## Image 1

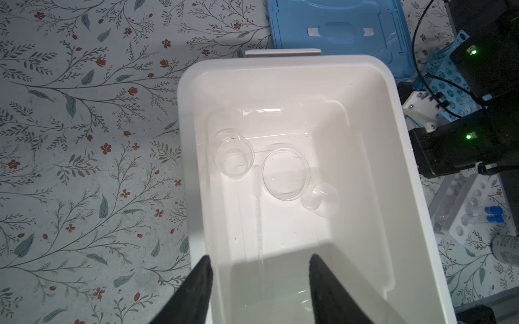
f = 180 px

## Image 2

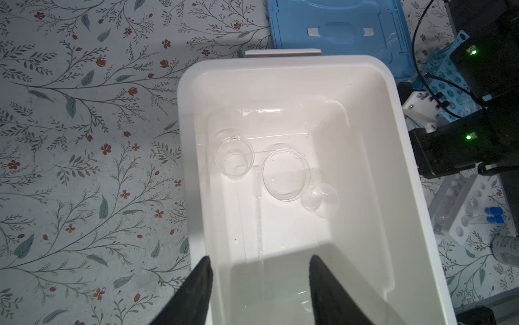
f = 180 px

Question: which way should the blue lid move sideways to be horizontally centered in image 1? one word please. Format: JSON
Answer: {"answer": "left"}

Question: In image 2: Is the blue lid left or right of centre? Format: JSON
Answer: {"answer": "right"}

